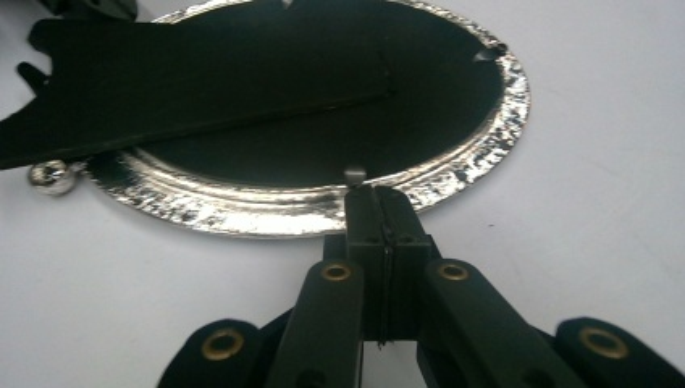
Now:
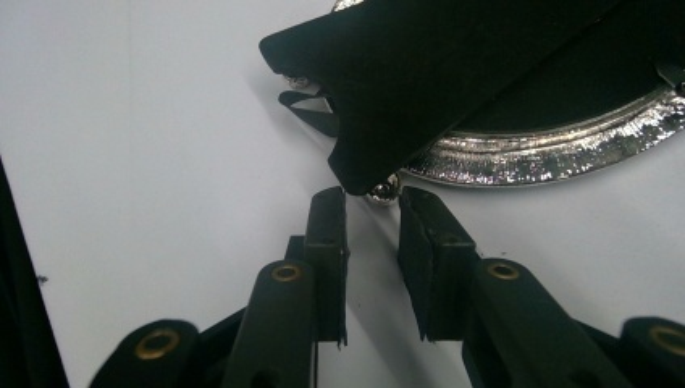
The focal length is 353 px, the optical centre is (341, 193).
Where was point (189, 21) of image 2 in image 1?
out of view
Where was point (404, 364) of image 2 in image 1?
out of view
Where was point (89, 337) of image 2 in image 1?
out of view
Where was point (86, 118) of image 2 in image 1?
out of view
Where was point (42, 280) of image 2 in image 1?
out of view
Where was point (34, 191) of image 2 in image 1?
out of view
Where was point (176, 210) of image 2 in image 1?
out of view
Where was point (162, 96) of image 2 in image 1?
out of view
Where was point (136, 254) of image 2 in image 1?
out of view
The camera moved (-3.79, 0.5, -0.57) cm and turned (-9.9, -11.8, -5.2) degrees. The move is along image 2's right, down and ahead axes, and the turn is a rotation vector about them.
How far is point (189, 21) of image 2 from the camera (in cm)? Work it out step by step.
In image 1: out of view, so can't triangulate
Depth: about 15.2 cm
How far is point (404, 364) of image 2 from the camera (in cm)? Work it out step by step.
In image 1: out of view, so can't triangulate
Depth: about 10.0 cm
